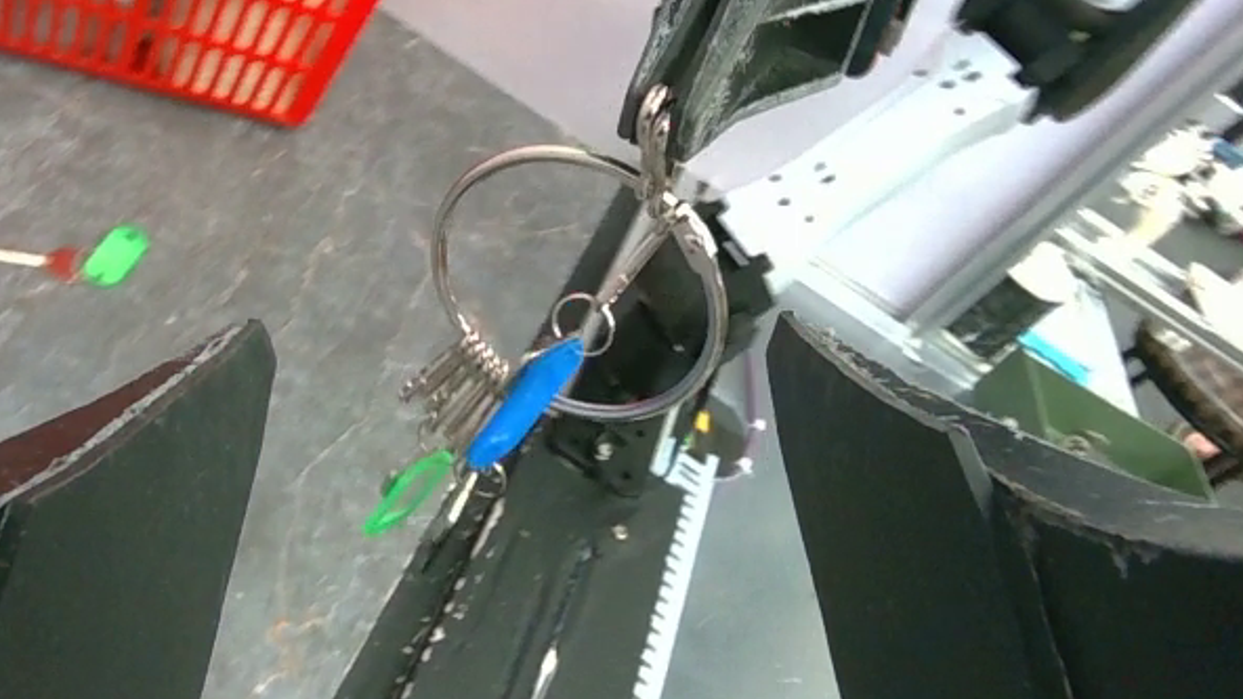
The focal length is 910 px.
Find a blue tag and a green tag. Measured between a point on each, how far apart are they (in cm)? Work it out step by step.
Blue tag: pixel (551, 370), depth ≈ 24.2 cm
Green tag: pixel (112, 263), depth ≈ 52.4 cm
Gap in the image plane ≈ 24.8 cm
Depth gap = 52.4 − 24.2 = 28.2 cm
Straight-line distance = √(gap in the image plane² + depth gap²) = √(24.8² + 28.2²) = 37.6 cm
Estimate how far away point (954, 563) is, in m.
0.085
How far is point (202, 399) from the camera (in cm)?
11.5
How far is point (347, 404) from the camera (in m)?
0.537
